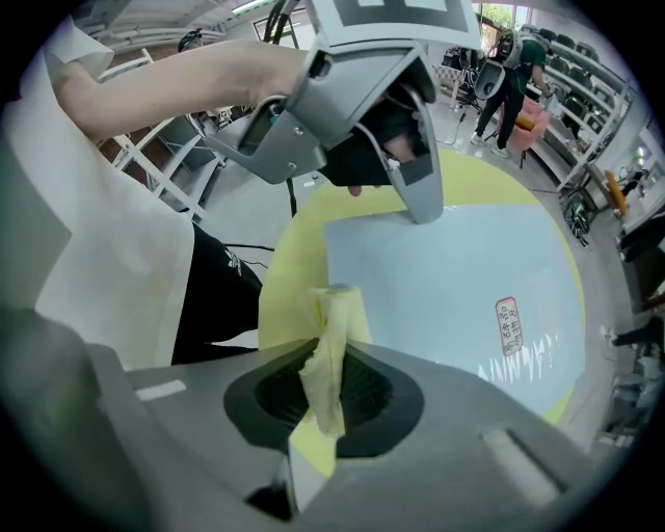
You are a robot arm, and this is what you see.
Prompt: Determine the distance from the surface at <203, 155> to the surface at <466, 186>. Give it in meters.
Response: 2.849 m.

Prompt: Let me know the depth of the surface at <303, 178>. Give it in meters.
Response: 1.370 m.

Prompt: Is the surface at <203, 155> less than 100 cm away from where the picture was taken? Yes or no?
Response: No.

